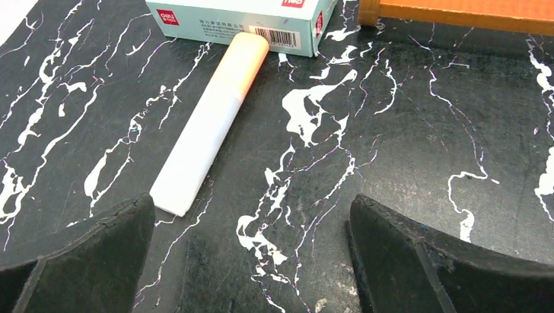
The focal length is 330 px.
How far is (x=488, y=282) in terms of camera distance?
6.4cm

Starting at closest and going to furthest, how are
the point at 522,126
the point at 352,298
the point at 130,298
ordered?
the point at 130,298 < the point at 352,298 < the point at 522,126

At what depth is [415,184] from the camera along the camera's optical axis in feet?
0.545

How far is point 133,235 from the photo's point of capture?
119 mm

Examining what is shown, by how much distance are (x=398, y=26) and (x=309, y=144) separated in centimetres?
10.1

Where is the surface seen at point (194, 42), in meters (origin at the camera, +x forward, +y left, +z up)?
(0.230, 0.059, 0.081)

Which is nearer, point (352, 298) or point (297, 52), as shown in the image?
point (352, 298)

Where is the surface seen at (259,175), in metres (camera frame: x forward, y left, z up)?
(0.177, 0.009, -0.010)

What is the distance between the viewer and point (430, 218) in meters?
0.158

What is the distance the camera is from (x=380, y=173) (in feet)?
0.559

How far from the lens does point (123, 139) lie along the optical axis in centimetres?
19.9

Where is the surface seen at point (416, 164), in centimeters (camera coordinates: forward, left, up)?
(17.0, -7.0, -0.4)

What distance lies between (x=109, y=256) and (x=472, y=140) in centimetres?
17.4

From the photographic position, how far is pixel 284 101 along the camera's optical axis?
7.79 inches

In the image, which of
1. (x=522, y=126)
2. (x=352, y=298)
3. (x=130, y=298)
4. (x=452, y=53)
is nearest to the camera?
(x=130, y=298)

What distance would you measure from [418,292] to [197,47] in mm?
201

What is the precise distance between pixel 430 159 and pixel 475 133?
2.8 centimetres

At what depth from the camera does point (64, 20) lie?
261 mm

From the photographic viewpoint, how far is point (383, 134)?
181mm

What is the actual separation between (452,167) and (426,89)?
0.161ft

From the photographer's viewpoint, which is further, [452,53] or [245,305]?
[452,53]

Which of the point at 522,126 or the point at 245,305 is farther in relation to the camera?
the point at 522,126

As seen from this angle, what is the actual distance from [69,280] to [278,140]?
0.127 metres
